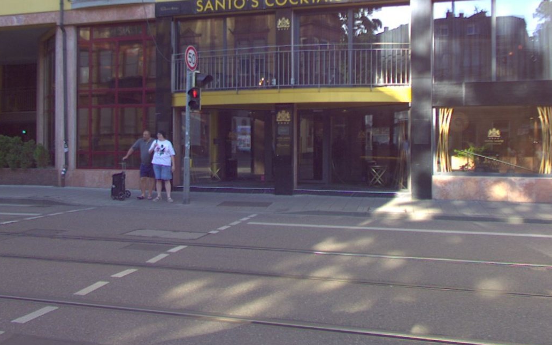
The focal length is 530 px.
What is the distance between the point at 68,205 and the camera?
1304cm

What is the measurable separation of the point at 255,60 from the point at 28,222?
7547 mm

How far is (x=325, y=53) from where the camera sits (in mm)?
13730

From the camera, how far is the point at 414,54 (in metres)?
13.3

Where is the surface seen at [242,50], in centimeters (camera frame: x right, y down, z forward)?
(-94, -333, 1479)

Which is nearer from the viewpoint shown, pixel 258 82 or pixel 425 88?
pixel 425 88

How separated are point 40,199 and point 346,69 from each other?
8.57 meters

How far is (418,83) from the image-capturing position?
13.3m

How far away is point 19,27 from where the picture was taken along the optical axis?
634 inches

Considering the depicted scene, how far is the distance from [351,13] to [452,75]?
9.79 feet

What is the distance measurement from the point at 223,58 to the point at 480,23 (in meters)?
6.70

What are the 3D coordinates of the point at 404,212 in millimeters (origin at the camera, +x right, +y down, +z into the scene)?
(2651, 794, 11382)

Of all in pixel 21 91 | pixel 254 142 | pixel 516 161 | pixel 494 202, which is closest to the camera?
pixel 494 202

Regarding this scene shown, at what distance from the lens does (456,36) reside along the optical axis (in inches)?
533

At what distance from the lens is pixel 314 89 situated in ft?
44.3

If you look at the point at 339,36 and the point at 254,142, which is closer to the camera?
the point at 339,36

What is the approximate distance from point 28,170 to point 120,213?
6504 mm

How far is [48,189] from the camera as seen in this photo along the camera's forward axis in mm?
15314

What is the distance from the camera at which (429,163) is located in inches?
529

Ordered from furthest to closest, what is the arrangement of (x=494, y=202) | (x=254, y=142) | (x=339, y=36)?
1. (x=254, y=142)
2. (x=339, y=36)
3. (x=494, y=202)

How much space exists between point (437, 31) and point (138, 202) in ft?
28.3

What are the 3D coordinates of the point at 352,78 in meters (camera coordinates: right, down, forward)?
(1.98, -2.37, 13.88)

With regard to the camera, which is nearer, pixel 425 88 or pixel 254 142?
pixel 425 88
